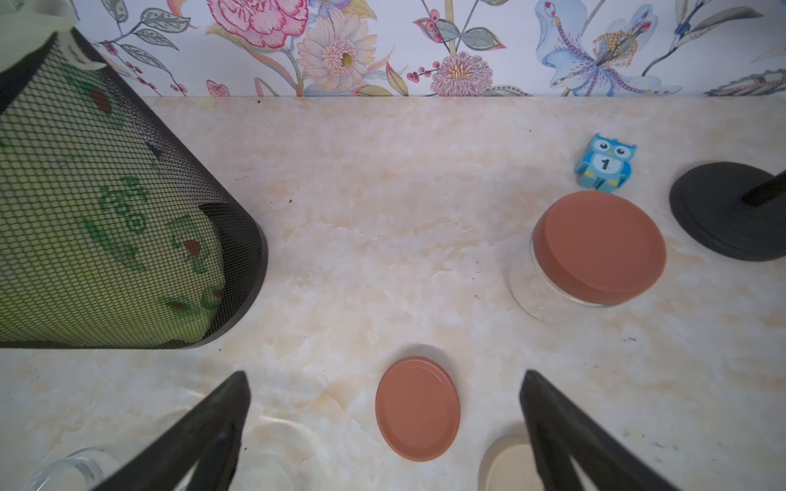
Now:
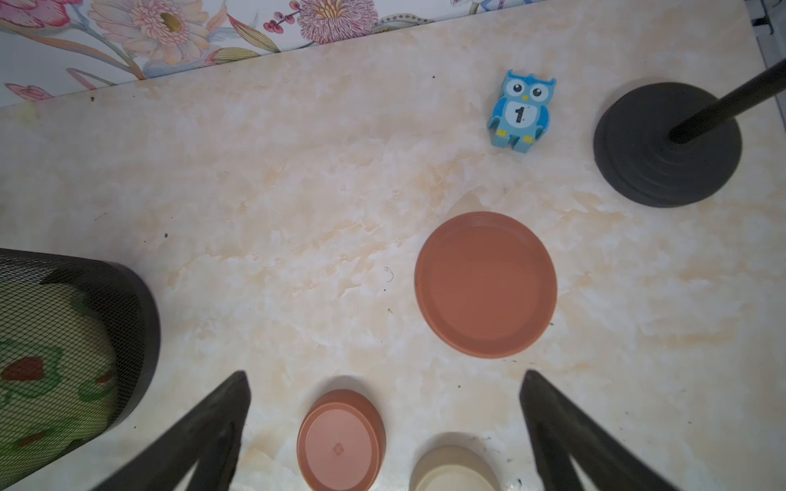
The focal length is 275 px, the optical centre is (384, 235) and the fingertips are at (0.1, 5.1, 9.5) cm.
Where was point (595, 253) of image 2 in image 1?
[676, 286]
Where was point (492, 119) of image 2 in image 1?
[580, 165]
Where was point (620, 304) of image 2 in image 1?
[703, 335]
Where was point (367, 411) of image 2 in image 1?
[448, 378]
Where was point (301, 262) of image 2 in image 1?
[400, 242]
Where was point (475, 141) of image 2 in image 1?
[562, 180]
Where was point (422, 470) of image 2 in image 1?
[493, 453]
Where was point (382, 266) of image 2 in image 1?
[472, 259]
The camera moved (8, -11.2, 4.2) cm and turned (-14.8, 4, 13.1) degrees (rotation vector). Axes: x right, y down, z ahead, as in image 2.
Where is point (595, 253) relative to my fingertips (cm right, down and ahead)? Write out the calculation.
Match in image 1: (676, 286)
Lens distortion: small
Corrected for the turn = (676, 286) rotated by (14.8, -4, -13.1) degrees = (638, 152)
Parallax in y = 152 - 253 = -101 px
Pixels from centre = 152 - 235 = -83 px
Depth = (focal length * move down - pixels from centre * move ahead) / parallax = (275 * (-11.2) - (-83) * 4.2) / (-101) = (-3080 - (-348.6)) / (-101) = -2731.4 / (-101) = 27.0 cm
Right of the camera ≈ 20.9 cm
Down from the camera ≈ 1.7 cm
Offset = (right, down, depth) - fingertips = (20.9, 1.7, 27.0) - (0.1, 5.1, 9.5) = (20.8, -3.4, 17.5) cm
Between the fingers? no
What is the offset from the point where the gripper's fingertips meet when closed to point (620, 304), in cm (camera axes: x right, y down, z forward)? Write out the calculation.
Match in image 1: (703, 335)
Lens distortion: small
Corrected for the turn = (703, 335) rotated by (14.8, -4, -13.1) degrees = (660, 192)
Parallax in y = 192 - 304 = -112 px
Pixels from centre = 192 - 235 = -43 px
Depth = (focal length * move down - pixels from centre * move ahead) / parallax = (275 * (-11.2) - (-43) * 4.2) / (-112) = (-3080 - (-180.6)) / (-112) = -2899.4 / (-112) = 25.9 cm
Right of the camera ≈ 22.4 cm
Down from the camera ≈ 6.1 cm
Offset = (right, down, depth) - fingertips = (22.4, 6.1, 25.9) - (0.1, 5.1, 9.5) = (22.3, 1.0, 16.4) cm
Between the fingers? no
